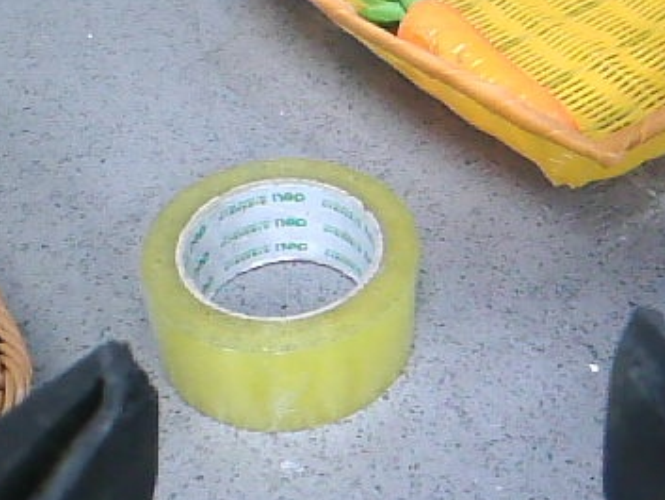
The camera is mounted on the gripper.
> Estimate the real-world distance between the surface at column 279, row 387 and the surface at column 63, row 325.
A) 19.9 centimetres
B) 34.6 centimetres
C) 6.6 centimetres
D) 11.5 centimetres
D
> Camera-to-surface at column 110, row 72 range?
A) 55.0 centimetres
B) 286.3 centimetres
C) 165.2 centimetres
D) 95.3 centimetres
A
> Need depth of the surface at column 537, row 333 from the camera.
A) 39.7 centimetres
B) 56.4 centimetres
A
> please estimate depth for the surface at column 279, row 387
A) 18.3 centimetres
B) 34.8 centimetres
B
